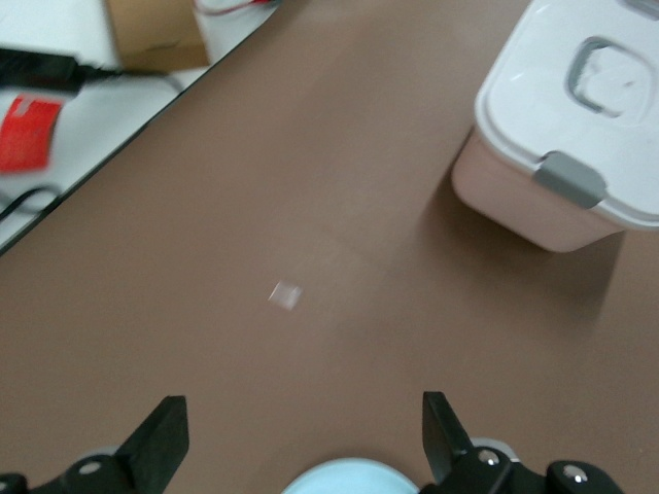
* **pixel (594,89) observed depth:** 428 millimetres
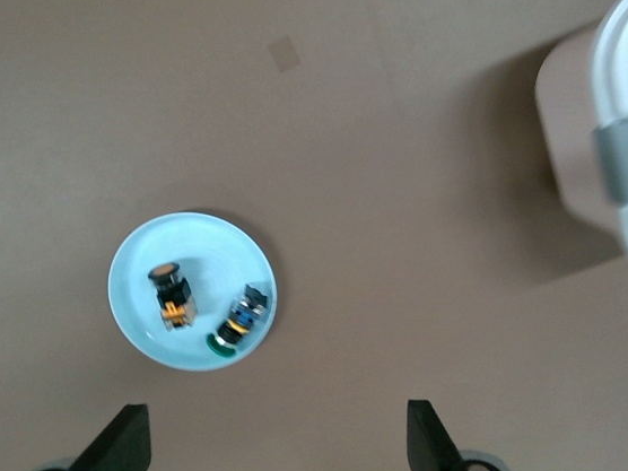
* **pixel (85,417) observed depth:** 532 millimetres
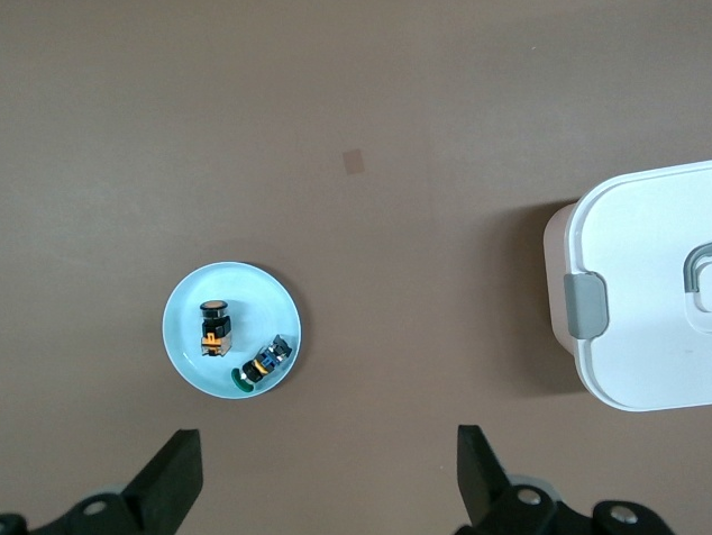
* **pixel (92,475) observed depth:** 625 millimetres
